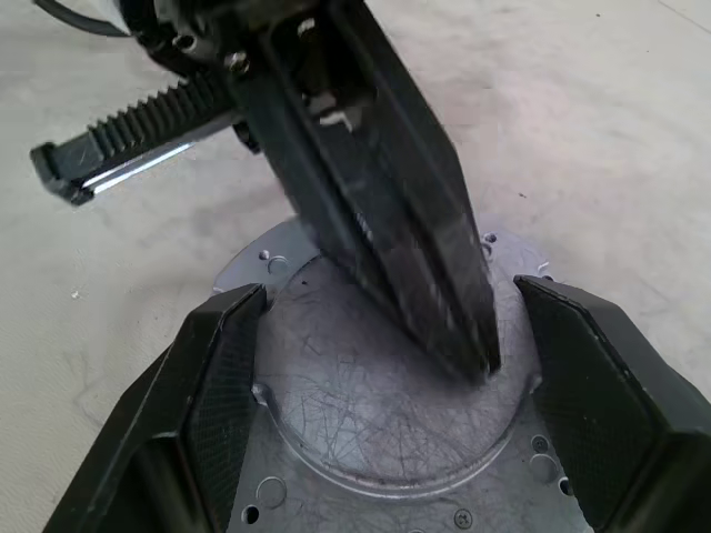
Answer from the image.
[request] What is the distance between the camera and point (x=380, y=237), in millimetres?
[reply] It's about 77 millimetres away.
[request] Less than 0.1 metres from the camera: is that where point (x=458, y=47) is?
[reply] no
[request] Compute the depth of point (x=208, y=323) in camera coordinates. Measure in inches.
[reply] 2.9 inches, roughly.
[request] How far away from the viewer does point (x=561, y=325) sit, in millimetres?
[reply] That's 80 millimetres.
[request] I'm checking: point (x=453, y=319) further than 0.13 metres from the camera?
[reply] no
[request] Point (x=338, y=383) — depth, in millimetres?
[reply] That's 90 millimetres.
